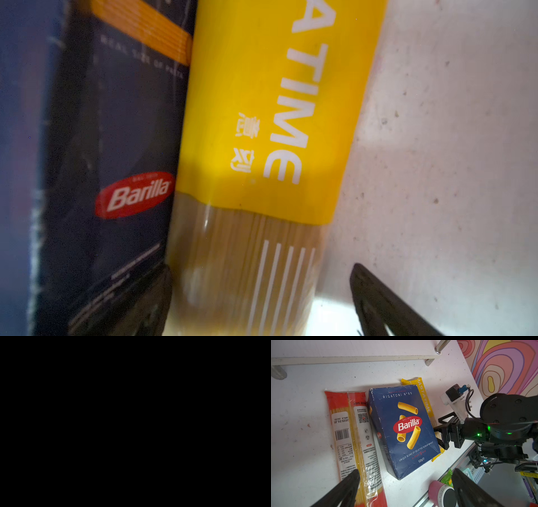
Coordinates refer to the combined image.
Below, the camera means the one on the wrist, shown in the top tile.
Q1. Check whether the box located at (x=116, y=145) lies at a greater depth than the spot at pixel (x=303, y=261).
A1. no

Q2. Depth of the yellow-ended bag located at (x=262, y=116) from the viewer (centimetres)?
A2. Approximately 7.9 cm.

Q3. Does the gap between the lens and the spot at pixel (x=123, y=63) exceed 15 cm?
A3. no

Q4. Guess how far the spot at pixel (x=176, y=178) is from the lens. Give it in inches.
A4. It's 3.6 in away.

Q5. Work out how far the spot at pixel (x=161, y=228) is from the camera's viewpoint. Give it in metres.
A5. It's about 0.094 m away.

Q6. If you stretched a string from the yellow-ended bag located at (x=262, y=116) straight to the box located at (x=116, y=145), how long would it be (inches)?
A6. Roughly 2.1 in.

